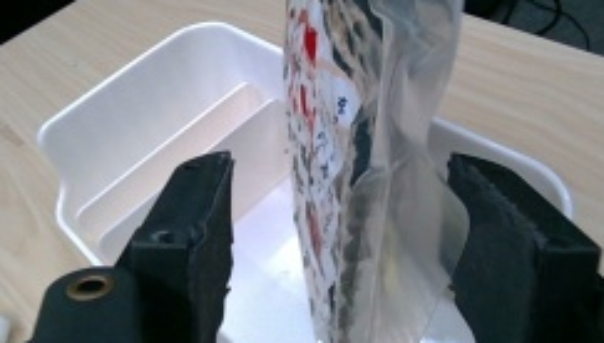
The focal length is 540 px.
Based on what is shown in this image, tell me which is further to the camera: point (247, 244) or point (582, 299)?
point (247, 244)

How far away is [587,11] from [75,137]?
4.765 ft

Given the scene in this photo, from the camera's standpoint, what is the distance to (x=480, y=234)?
3.53 inches

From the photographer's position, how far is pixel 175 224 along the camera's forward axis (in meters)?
0.076

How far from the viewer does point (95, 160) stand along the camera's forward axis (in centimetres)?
30.6

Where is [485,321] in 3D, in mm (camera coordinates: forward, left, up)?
(87, -29, -24)

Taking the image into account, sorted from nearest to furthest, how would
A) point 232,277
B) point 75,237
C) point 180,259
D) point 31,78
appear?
point 180,259 → point 75,237 → point 232,277 → point 31,78

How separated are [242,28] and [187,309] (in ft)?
1.403

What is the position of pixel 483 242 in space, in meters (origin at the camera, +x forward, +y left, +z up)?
(0.089, -0.029, -0.011)

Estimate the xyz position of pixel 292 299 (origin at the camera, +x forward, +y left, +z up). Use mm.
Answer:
(292, 6, -68)

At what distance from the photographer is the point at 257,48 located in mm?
298

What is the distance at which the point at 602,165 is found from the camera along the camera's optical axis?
1.037 ft

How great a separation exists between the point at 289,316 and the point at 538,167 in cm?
14.6

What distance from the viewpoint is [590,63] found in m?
0.373

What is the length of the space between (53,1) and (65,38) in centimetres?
56.4

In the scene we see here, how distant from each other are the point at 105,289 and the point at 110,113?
0.836 ft

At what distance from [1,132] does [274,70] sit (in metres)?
0.273

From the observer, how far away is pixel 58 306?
0.063m

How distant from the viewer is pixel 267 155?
12.86 inches

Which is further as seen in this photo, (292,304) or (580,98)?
(580,98)

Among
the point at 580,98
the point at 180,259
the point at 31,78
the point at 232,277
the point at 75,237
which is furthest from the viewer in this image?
the point at 31,78

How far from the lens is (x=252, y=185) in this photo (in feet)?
1.080
